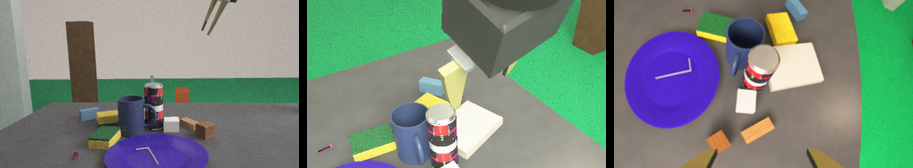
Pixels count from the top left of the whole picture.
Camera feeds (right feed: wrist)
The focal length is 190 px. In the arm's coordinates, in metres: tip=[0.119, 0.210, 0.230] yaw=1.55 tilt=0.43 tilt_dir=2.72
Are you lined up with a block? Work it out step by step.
Block: pixel (718, 141)
Where the gripper would land: (739, 145)
Offset right in the image ≈ -0.041 m
Offset up in the image ≈ 0.006 m
Image right, in the arm's axes = (cos(yaw), sin(yaw)) = (cos(1.55), sin(1.55)) = (0.021, 1.000)
Image up, in the arm's axes = (-sin(yaw), cos(yaw)) = (-1.000, 0.021)
Move = offset right × image right + offset up × image up = -0.041 × (0.021, 1.000) + 0.006 × (-1.000, 0.021) = (-0.007, -0.041) m
Target = tip + move = (0.119, 0.210) + (-0.007, -0.041) = (0.112, 0.169) m
Length of the move = √((-0.007)² + (-0.041)²) = 0.042 m
Lined up (within 0.02 m)? 0.042 ≥ 0.02, so no
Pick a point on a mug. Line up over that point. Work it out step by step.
Mug: pixel (742, 38)
Where the gripper would land: (739, 145)
Offset right in the image ≈ 0.000 m
Offset up in the image ≈ 0.237 m
Image right, in the arm's axes = (cos(yaw), sin(yaw)) = (cos(1.55), sin(1.55)) = (0.021, 1.000)
Image up, in the arm's axes = (-sin(yaw), cos(yaw)) = (-1.000, 0.021)
Move = offset right × image right + offset up × image up = 0.000 × (0.021, 1.000) + 0.237 × (-1.000, 0.021) = (-0.237, 0.005) m
Target = tip + move = (0.119, 0.210) + (-0.237, 0.005) = (-0.118, 0.215) m
Length of the move = √((-0.237)² + 0.005²) = 0.237 m
Lined up already (within 0.02 m)? 0.237 ≥ 0.02, so no
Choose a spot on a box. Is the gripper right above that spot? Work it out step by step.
Box: pixel (795, 67)
Where the gripper would land: (739, 145)
Offset right in the image ≈ 0.124 m
Offset up in the image ≈ 0.174 m
Image right, in the arm's axes = (cos(yaw), sin(yaw)) = (cos(1.55), sin(1.55)) = (0.021, 1.000)
Image up, in the arm's axes = (-sin(yaw), cos(yaw)) = (-1.000, 0.021)
Move = offset right × image right + offset up × image up = 0.124 × (0.021, 1.000) + 0.174 × (-1.000, 0.021) = (-0.171, 0.128) m
Target = tip + move = (0.119, 0.210) + (-0.171, 0.128) = (-0.052, 0.338) m
Length of the move = √((-0.171)² + 0.128²) = 0.214 m
Lined up (within 0.02 m)? 0.214 ≥ 0.02, so no
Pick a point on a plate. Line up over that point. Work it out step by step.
Plate: pixel (674, 90)
Where the gripper would land: (739, 145)
Offset right in the image ≈ -0.145 m
Offset up in the image ≈ 0.111 m
Image right, in the arm's axes = (cos(yaw), sin(yaw)) = (cos(1.55), sin(1.55)) = (0.021, 1.000)
Image up, in the arm's axes = (-sin(yaw), cos(yaw)) = (-1.000, 0.021)
Move = offset right × image right + offset up × image up = -0.145 × (0.021, 1.000) + 0.111 × (-1.000, 0.021) = (-0.114, -0.143) m
Target = tip + move = (0.119, 0.210) + (-0.114, -0.143) = (0.005, 0.067) m
Length of the move = √((-0.114)² + (-0.143)²) = 0.183 m
Lined up already (within 0.02 m)? 0.183 ≥ 0.02, so no
